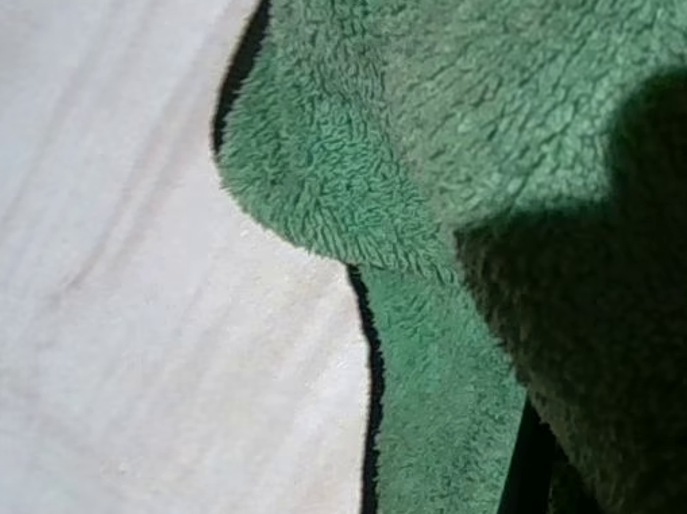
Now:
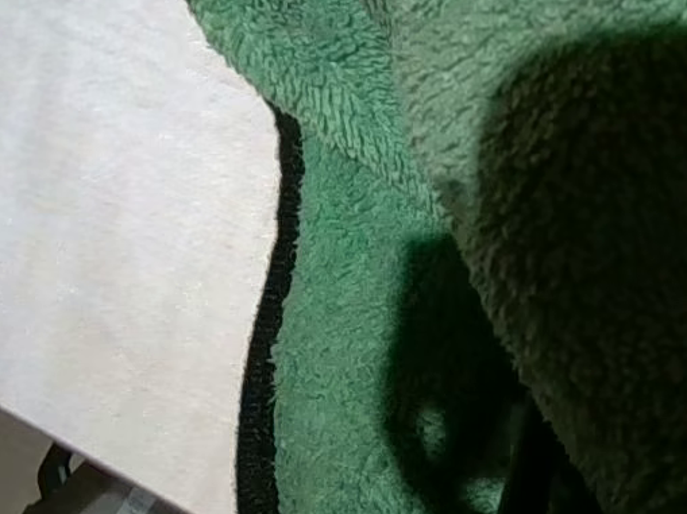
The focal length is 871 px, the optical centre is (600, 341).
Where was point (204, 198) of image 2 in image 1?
out of view
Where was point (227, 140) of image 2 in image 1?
out of view
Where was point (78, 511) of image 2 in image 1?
out of view
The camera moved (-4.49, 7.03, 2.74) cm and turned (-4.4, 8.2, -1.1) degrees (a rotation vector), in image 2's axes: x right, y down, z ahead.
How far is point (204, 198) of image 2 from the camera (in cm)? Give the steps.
Same point in image 1: out of view, so can't triangulate
Depth ≈ 14.4 cm
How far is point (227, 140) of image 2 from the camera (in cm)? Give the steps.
Same point in image 1: out of view, so can't triangulate
Depth ≈ 14.2 cm
